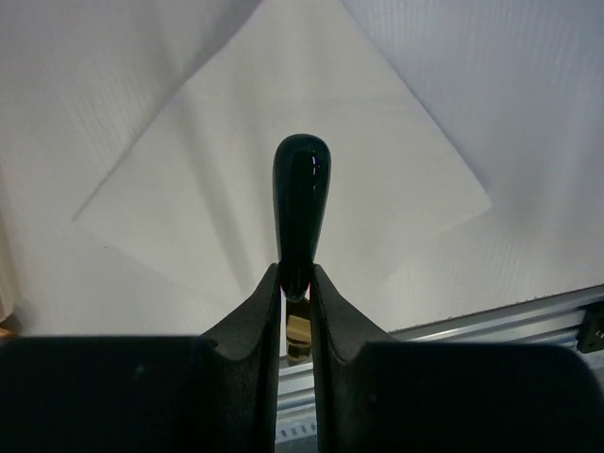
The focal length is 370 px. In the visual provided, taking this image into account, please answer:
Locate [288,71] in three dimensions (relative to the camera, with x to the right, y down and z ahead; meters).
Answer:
(-0.008, -0.086, 0.202)

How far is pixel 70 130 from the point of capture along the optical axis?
0.203 metres

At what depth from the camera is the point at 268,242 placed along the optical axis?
0.865ft

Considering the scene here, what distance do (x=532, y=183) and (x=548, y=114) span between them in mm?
51

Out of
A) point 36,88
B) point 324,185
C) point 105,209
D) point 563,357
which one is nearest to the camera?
point 563,357

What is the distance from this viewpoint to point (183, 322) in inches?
11.67

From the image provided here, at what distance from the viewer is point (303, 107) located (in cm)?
21.4

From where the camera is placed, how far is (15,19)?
172 mm

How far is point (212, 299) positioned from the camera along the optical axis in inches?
11.31

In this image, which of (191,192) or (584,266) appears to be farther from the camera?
(584,266)

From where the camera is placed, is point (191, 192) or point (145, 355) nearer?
point (145, 355)

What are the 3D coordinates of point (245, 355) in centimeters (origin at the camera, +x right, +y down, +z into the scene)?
(-1.0, 2.1, 6.2)

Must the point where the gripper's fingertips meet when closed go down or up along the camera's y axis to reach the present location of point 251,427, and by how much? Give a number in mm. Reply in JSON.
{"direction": "down", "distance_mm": 17}

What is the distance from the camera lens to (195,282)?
10.83 inches

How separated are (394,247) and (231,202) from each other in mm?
127

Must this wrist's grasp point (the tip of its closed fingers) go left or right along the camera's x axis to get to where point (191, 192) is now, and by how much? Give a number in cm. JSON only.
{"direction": "left", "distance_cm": 6.7}

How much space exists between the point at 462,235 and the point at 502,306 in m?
0.108

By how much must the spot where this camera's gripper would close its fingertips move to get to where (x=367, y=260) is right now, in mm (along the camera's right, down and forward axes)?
(53, 6, 137)

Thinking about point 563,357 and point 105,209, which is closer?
point 563,357

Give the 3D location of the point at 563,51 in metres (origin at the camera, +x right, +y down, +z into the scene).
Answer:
(0.157, -0.106, 0.220)

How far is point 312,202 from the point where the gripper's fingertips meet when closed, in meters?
0.050

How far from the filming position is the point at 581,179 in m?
0.275

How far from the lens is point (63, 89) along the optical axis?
0.191 metres

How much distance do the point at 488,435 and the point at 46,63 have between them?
23.3 centimetres

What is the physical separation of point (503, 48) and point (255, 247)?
7.82 inches

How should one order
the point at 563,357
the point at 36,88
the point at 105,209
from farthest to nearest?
the point at 105,209
the point at 36,88
the point at 563,357

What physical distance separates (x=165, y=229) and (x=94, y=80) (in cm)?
9.7
